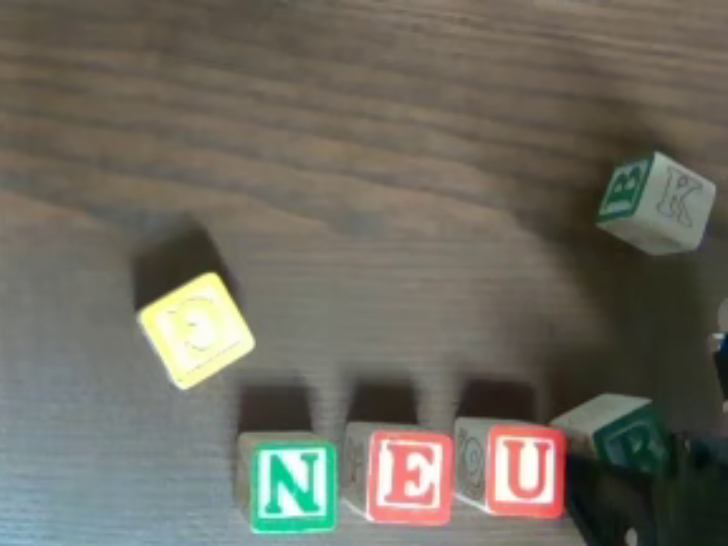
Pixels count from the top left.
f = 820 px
width of the block located at <193, 324> in scene: 30 millimetres
the block located at <193, 324> depth estimate: 279 millimetres
the red-edged cube located at <395, 489> distance to camera: 283 millimetres
